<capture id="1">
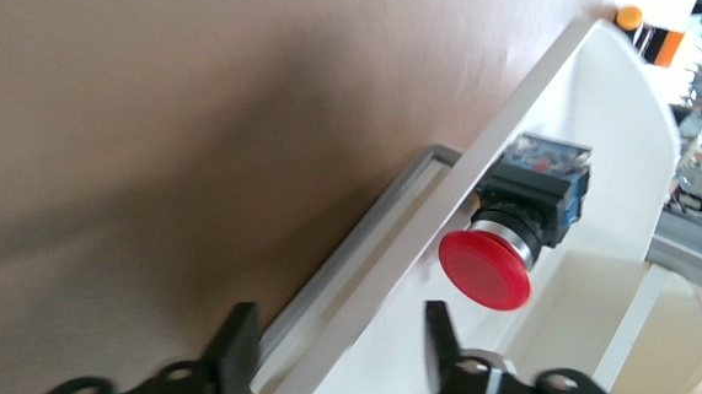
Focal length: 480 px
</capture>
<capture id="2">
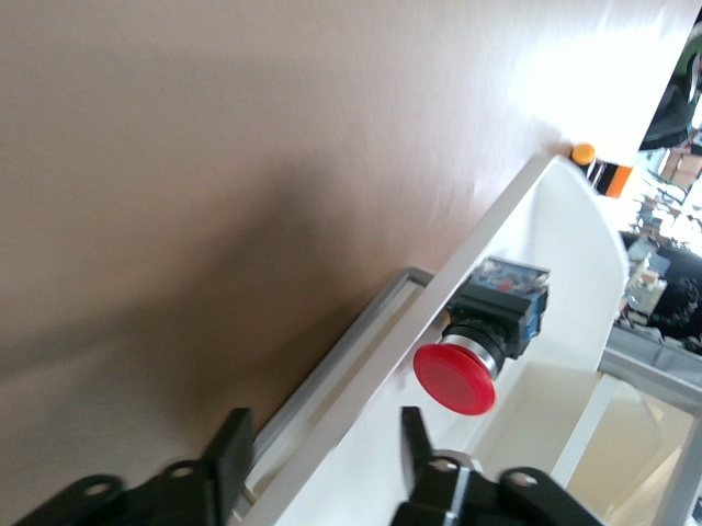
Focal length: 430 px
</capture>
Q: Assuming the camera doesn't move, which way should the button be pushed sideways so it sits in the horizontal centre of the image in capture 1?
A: Left.
